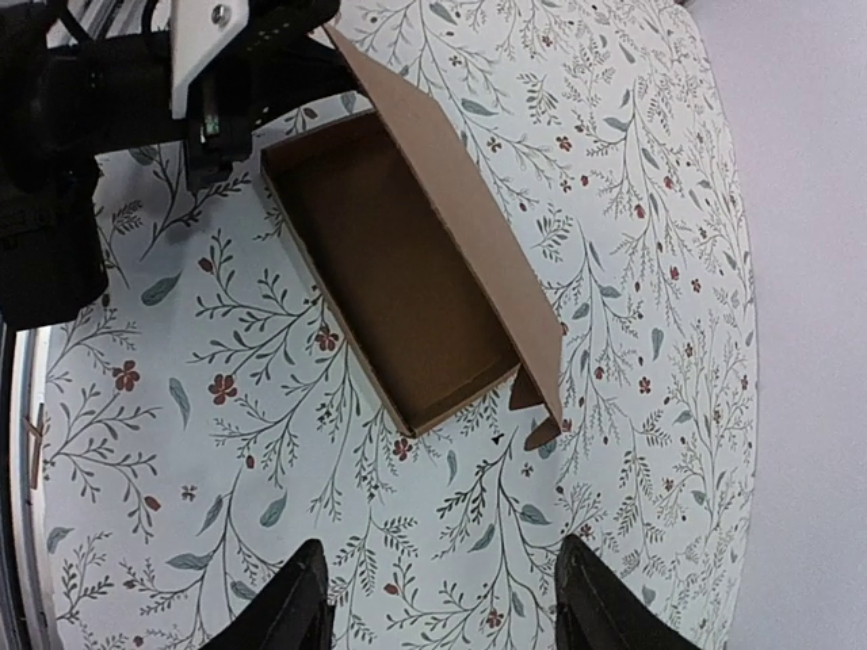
**Question:** Which side of the fingers is the tray at <394, 286> on, and how far over, in centimeters?
**Answer:** Left: 3 centimetres

**Question:** How far in front of the tool tip does the tray at <394, 286> sit along the gripper's pointing direction, ignoring sideways offset, in centimeters?
**Answer:** 23 centimetres

